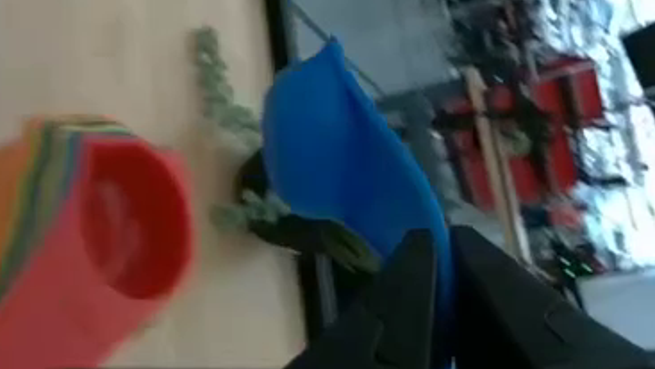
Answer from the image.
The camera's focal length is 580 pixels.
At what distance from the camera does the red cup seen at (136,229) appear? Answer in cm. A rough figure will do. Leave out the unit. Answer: 22
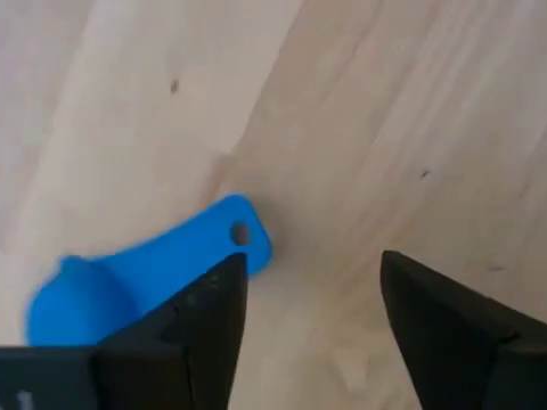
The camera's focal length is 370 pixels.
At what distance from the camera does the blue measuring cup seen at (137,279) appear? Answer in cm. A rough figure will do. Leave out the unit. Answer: 16
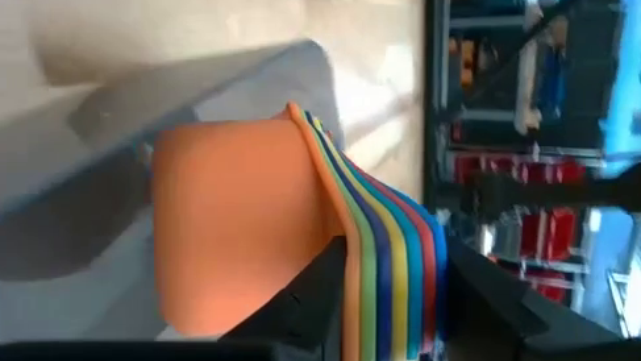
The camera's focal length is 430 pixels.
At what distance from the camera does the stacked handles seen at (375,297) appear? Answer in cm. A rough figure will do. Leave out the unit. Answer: 8
